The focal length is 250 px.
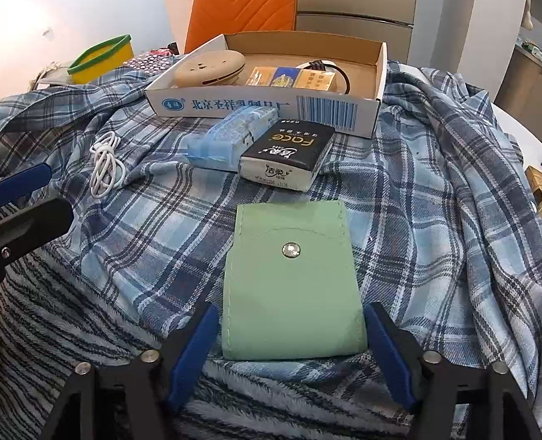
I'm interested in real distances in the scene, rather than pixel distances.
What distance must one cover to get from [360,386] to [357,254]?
0.073 meters

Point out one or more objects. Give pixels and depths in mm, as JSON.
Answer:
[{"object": "blue plaid shirt", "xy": [436, 217], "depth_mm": 142}, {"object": "striped fleece blanket", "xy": [291, 414], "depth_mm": 73}, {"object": "blue tissue pack", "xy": [234, 138], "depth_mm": 159}, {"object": "green snap pouch", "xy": [291, 274], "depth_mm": 128}, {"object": "black tissue pack", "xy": [287, 155], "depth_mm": 149}]

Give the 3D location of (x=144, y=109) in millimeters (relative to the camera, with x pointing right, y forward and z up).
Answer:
(-170, 284, 149)

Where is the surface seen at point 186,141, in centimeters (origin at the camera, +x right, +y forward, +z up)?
(-7.7, 21.5, 7.2)

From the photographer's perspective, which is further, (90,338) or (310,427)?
(90,338)

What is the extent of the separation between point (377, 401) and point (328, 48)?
37.8 centimetres

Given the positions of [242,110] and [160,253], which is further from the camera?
[242,110]

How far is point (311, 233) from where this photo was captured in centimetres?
14.4

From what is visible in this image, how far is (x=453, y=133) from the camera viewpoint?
0.161 metres

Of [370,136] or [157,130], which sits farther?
[157,130]

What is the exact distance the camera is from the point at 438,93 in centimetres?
19.2

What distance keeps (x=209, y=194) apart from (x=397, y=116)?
0.189m

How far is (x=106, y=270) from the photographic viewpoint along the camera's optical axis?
14.0 centimetres

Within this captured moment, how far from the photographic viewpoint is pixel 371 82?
9.96 inches

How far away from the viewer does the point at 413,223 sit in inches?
5.70

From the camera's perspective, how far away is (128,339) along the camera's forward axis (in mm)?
110

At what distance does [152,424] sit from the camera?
0.042 metres

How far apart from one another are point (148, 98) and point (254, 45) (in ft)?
0.609
